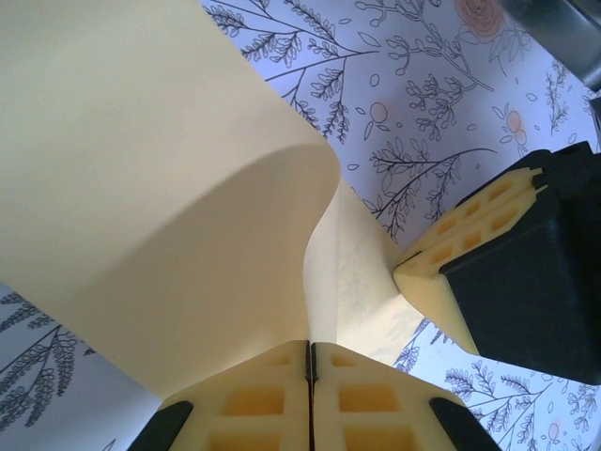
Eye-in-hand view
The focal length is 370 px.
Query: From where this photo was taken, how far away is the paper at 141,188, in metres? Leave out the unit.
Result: 0.111
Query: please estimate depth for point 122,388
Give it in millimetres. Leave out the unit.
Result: 107
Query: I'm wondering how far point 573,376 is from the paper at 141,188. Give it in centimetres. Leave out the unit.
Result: 14.3
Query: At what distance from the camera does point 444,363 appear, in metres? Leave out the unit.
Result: 0.167
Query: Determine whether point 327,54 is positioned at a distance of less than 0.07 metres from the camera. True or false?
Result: False
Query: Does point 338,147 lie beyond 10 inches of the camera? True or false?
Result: False
